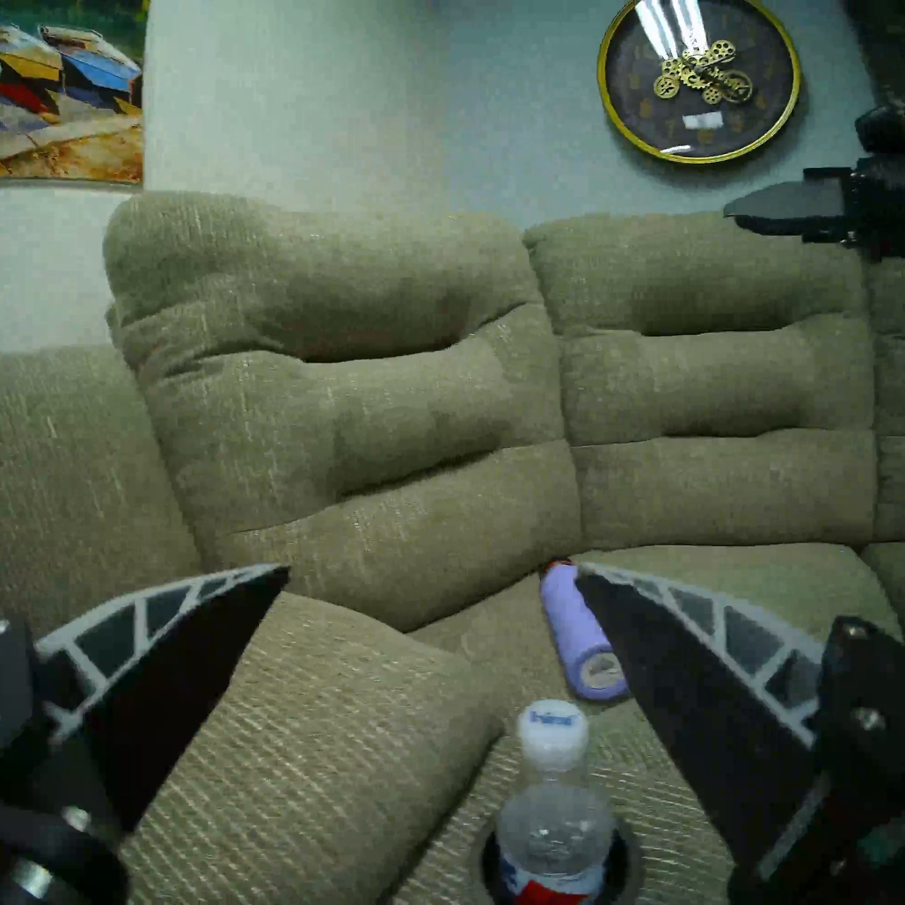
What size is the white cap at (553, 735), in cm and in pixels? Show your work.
True size: about 3.4 cm
Opposite edges: (553, 699), (553, 771)
Apparent size = 771 - 699 = 72 px
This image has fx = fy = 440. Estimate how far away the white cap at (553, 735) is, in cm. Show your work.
Distance = focal length * true size / apparent size = 440 * 3.4 / 72 = 20.8 cm
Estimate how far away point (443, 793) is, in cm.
26.6
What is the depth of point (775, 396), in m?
0.753
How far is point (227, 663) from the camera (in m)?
0.087
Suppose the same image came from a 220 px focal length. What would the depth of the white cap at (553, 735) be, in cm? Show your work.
Distance = focal length * true size / apparent size = 220 * 3.4 / 72 = 10.4 cm
